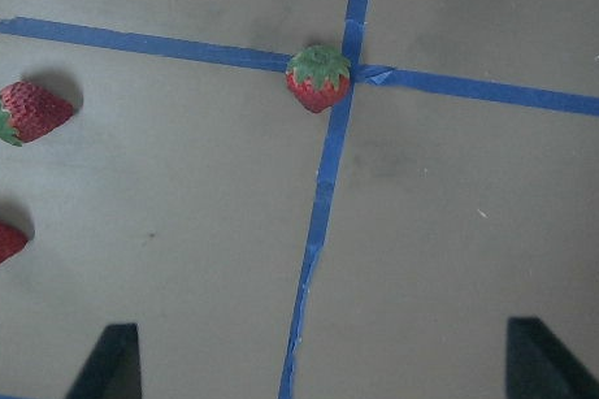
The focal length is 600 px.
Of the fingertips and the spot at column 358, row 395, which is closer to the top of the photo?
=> the fingertips
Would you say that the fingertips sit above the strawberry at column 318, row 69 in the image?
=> no
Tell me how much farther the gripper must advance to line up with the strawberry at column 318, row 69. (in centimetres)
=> 13.3 centimeters
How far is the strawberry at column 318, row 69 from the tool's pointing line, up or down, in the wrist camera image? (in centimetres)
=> up by 6.7 centimeters
